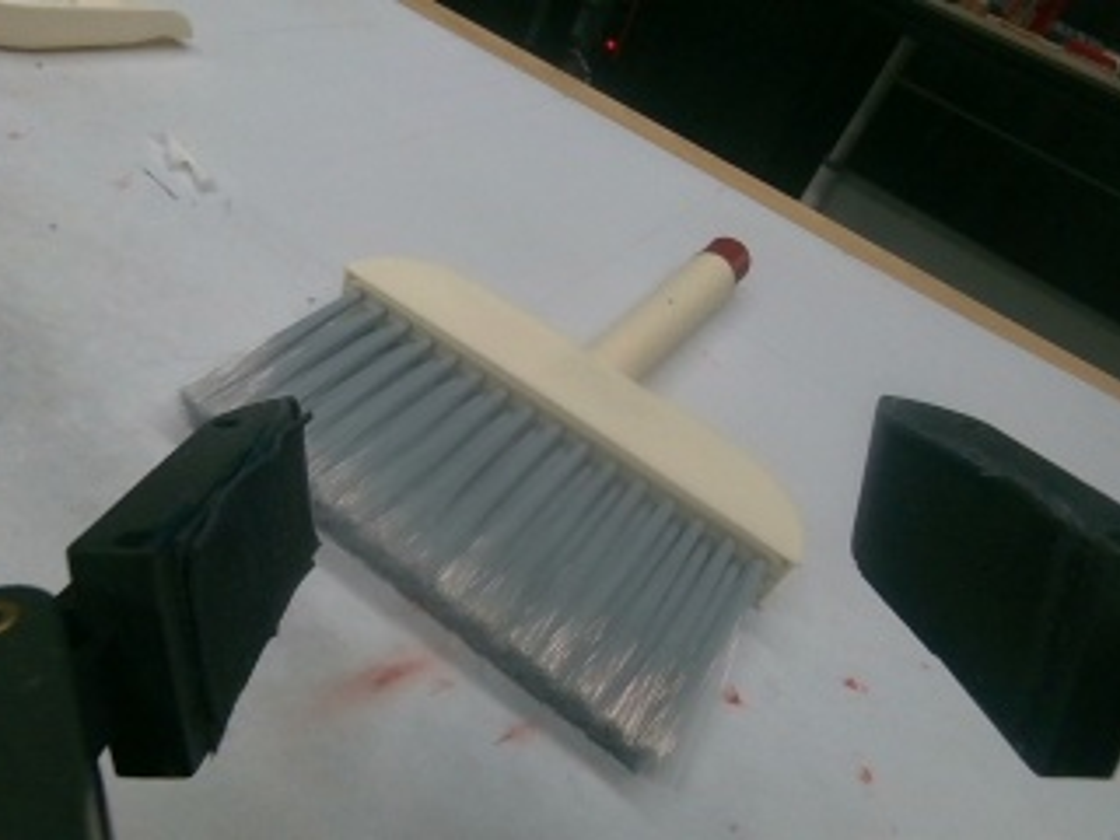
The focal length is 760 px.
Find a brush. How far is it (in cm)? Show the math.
Location: (554, 474)
Endpoints: (372, 259), (776, 582)
Apparent size = sqrt((776 - 372)^2 + (582 - 259)^2) = 517 px
Actual size: about 15.7 cm
Distance = focal length * actual size / apparent size = 760 * 15.7 / 517 = 23.1 cm
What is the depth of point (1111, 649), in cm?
6.7
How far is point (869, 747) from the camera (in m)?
0.196
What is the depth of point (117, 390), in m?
0.205
